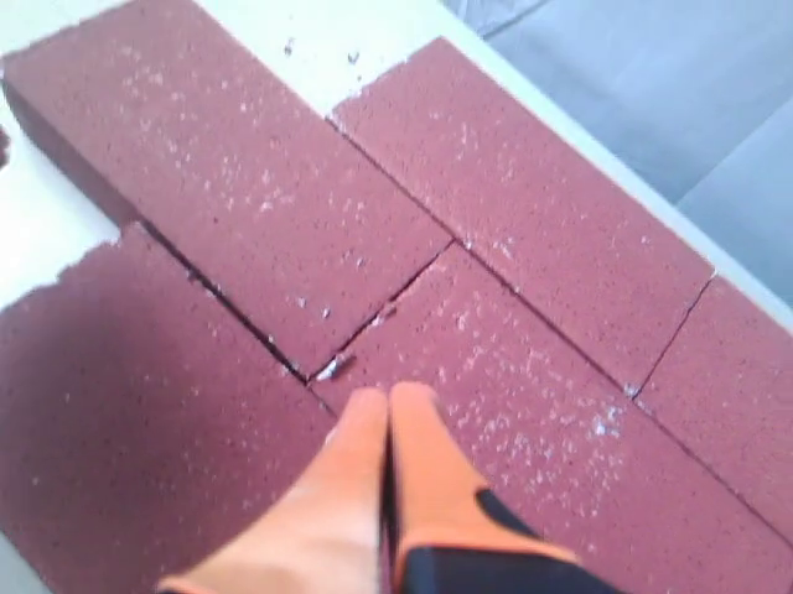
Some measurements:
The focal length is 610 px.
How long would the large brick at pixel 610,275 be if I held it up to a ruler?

233 millimetres.

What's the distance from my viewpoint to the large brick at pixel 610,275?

362 millimetres.

